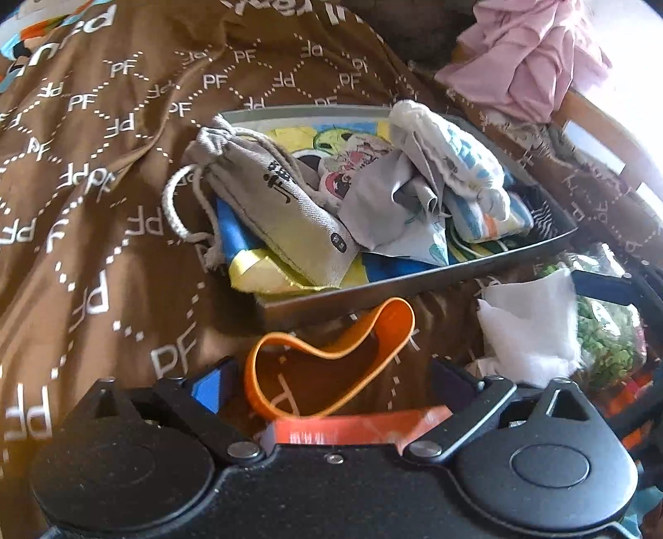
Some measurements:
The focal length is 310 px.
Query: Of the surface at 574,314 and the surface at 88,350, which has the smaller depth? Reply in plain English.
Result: Closer: the surface at 88,350
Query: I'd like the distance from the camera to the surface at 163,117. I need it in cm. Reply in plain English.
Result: About 24.6 centimetres.
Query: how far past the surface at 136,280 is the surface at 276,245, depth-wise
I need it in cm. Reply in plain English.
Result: Around 3.6 centimetres deeper.
